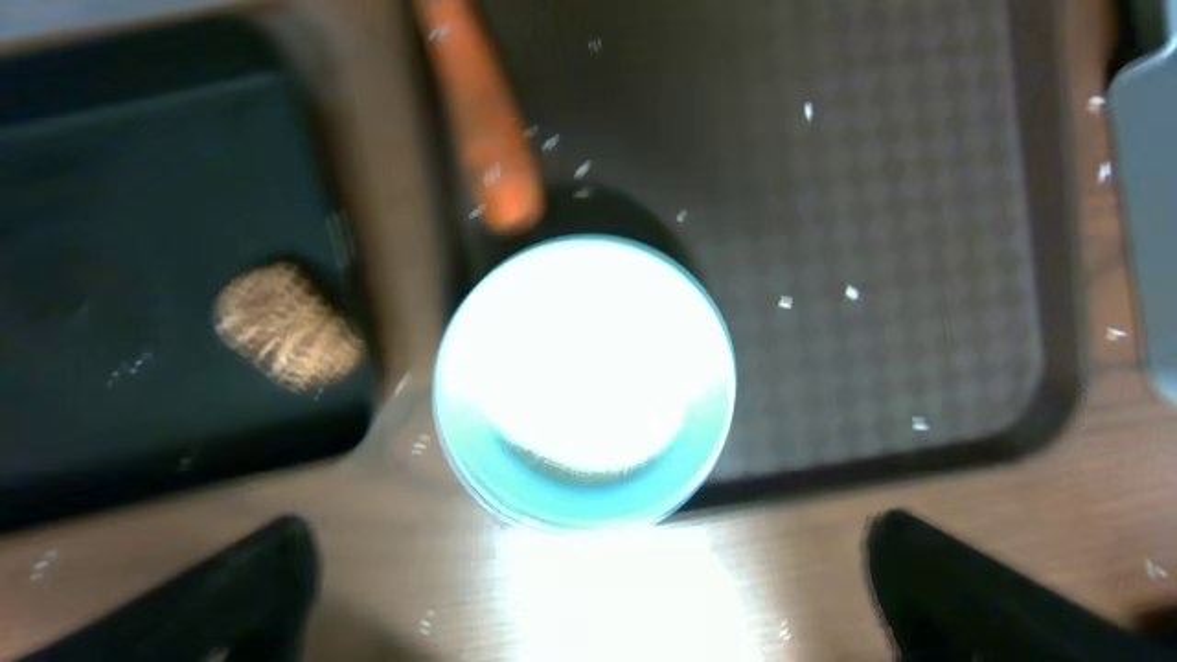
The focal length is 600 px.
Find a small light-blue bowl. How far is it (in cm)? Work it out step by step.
Pixel: (528, 495)
Edges: (434, 382), (734, 382)
Span in the image = 734 − 434 = 300 px
Real span ≈ 12.0 cm
Depth = focal length × real span ÷ span in the image = 600 × 12.0 ÷ 300 = 24.0 cm
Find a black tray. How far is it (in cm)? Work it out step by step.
Pixel: (166, 190)
Edges: (110, 41), (195, 482)
Span in the image = √((195 − 110)² + (482 − 41)²) = 449 px
Real span ≈ 19.9 cm
Depth = focal length × real span ÷ span in the image = 600 × 19.9 ÷ 449 = 26.6 cm
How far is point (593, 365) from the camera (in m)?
0.273
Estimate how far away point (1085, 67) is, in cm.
28.9
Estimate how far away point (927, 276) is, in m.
0.290
